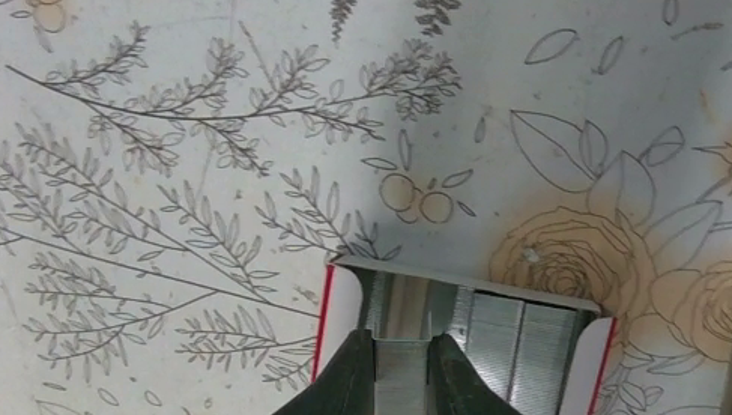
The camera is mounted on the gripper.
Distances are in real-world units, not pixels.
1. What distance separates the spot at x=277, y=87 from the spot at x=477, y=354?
About 0.083 m, straight-line.
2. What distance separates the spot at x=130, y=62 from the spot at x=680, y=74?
About 0.134 m, straight-line.
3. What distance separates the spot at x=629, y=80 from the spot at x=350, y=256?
About 0.079 m, straight-line.
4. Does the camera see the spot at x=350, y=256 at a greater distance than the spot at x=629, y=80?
Yes.
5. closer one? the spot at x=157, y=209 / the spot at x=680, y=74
That's the spot at x=680, y=74.
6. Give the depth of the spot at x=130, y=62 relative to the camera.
0.175 m from the camera.
